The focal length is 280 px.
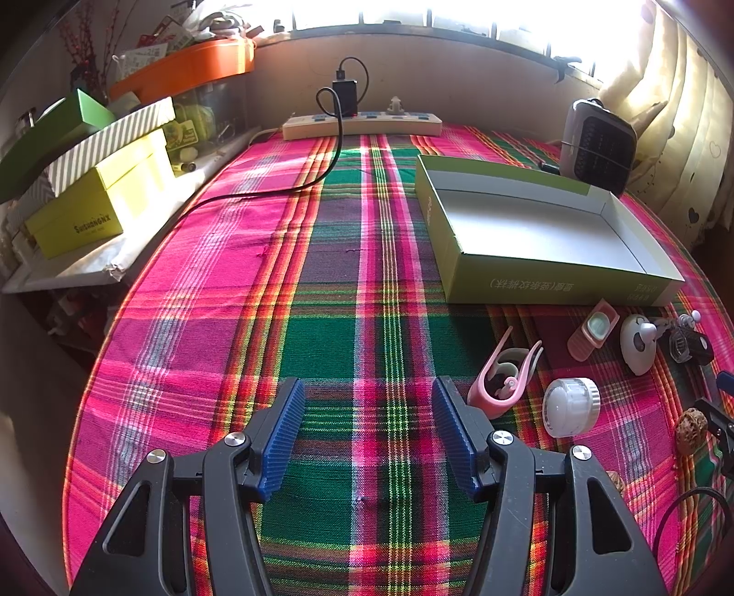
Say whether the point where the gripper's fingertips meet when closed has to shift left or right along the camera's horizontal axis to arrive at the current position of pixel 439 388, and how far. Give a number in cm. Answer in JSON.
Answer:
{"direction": "right", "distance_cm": 2.9}

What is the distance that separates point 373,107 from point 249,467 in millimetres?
633

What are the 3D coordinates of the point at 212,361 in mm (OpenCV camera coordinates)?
(-84, 27, 136)

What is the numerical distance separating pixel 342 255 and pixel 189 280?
0.115 meters

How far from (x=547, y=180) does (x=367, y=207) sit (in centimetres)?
19.1

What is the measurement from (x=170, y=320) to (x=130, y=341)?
0.122ft

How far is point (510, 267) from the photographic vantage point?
0.133m

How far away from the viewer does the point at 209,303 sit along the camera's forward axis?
0.531 ft

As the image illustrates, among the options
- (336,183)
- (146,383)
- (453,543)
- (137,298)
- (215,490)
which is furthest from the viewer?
(336,183)

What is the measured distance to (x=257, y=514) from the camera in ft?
0.292

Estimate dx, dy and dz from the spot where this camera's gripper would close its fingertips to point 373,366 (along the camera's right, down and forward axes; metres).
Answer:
(0.003, -0.008, 0.005)

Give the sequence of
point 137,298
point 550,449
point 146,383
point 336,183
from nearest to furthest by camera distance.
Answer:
1. point 550,449
2. point 146,383
3. point 137,298
4. point 336,183

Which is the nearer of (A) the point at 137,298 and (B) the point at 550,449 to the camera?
(B) the point at 550,449

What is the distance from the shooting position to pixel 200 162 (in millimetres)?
364

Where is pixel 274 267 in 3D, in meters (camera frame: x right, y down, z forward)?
(-0.062, -0.030, 0.181)

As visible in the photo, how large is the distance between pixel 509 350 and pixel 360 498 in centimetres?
9.4

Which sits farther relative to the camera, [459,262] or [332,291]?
[332,291]

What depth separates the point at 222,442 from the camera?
0.071m

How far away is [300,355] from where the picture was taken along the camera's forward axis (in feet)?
0.458

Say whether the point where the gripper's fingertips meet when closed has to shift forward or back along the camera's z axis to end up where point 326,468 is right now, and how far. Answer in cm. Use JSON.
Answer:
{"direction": "back", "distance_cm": 2.7}

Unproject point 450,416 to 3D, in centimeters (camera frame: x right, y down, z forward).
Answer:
(2.9, 3.6, 9.0)

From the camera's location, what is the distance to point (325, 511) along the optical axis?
0.092 m

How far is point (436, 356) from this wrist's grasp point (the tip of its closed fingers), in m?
0.038

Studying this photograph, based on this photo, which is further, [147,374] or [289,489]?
[147,374]

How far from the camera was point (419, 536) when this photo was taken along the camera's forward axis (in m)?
0.084

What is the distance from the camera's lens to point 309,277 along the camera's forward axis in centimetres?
17.4

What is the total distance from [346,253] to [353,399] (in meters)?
0.101
